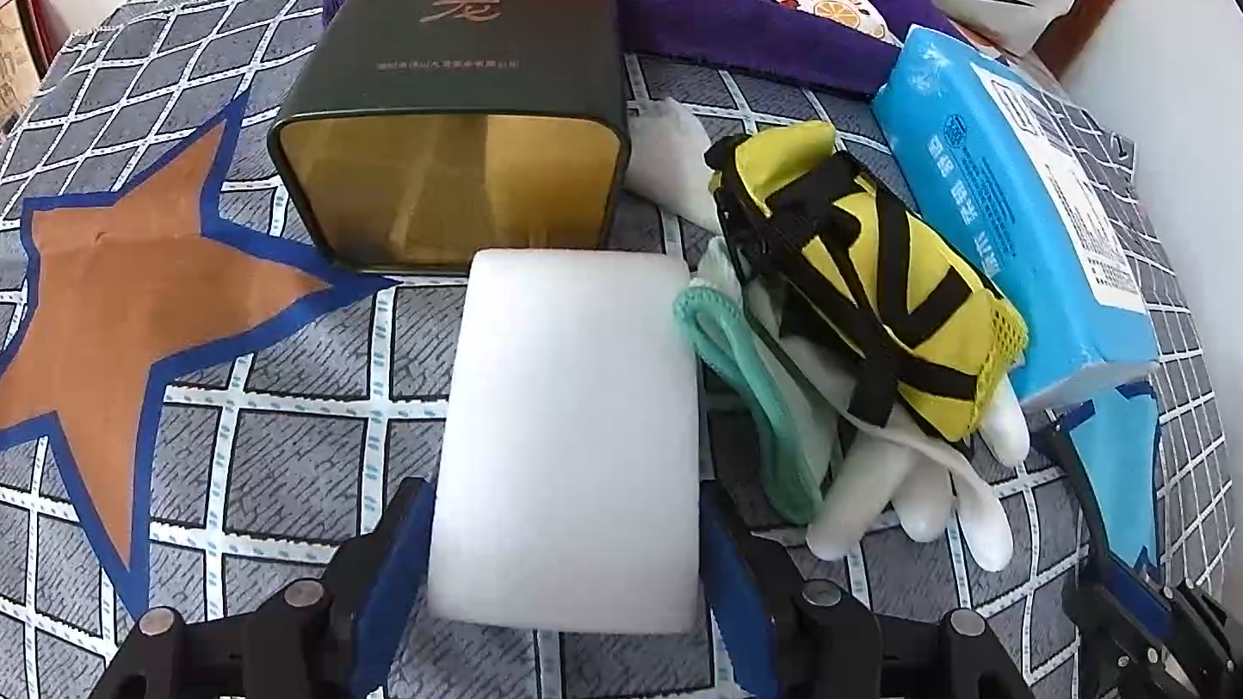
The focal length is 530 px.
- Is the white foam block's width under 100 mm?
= Yes
